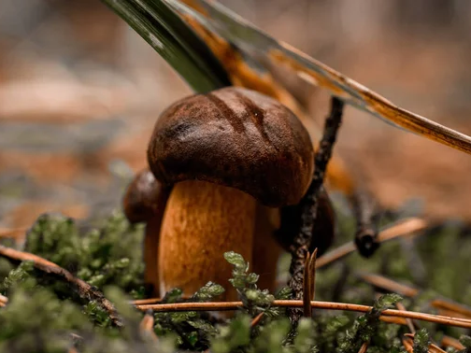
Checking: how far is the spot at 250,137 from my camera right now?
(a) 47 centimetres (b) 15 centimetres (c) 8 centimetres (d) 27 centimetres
(b) 15 centimetres
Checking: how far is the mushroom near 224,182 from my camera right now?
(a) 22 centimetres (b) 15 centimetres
(b) 15 centimetres
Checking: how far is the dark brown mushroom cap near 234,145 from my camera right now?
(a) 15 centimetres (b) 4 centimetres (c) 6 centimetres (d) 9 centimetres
(a) 15 centimetres
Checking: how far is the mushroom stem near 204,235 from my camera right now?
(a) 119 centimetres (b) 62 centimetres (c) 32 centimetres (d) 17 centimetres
(d) 17 centimetres
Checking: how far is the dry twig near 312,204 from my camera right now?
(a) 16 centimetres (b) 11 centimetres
(a) 16 centimetres
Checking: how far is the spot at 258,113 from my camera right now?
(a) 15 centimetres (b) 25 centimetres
(a) 15 centimetres
